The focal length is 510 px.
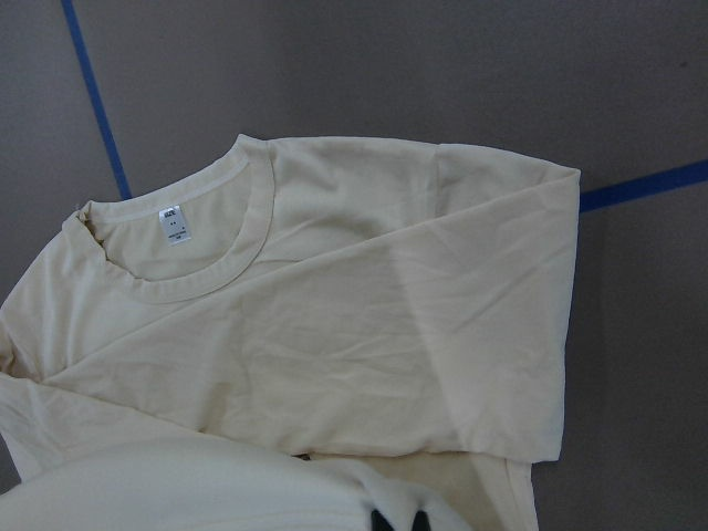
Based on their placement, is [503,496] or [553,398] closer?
[553,398]

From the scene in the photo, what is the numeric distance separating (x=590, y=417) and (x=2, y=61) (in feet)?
1.656

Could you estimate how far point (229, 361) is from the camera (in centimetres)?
36.7

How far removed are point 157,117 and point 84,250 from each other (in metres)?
0.125

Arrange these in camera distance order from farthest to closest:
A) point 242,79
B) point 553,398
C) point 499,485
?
point 242,79 → point 499,485 → point 553,398

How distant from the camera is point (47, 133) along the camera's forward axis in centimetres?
40.7

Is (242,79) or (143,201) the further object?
(143,201)

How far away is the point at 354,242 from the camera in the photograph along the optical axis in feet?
1.036

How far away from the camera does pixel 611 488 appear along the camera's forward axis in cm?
28.7

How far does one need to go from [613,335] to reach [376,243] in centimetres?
14.0

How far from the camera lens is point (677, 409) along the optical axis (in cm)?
26.8

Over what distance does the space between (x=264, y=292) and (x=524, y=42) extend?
217 mm

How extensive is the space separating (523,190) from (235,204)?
18.7cm

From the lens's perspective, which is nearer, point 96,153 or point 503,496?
point 503,496

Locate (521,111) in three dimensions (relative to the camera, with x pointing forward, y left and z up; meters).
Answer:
(0.273, -0.089, 0.081)

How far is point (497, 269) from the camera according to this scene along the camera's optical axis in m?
0.281

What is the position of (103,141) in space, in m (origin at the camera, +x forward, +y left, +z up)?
(0.386, 0.191, 0.093)

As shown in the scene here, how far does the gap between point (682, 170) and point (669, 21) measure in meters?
0.072

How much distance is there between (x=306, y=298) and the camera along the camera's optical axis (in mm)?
336

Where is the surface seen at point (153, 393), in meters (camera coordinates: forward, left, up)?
(0.398, 0.158, -0.101)

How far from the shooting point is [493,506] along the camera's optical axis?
0.312 meters

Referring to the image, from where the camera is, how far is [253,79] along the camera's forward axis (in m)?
0.330

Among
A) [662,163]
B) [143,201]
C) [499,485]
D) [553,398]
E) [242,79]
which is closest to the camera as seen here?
[662,163]
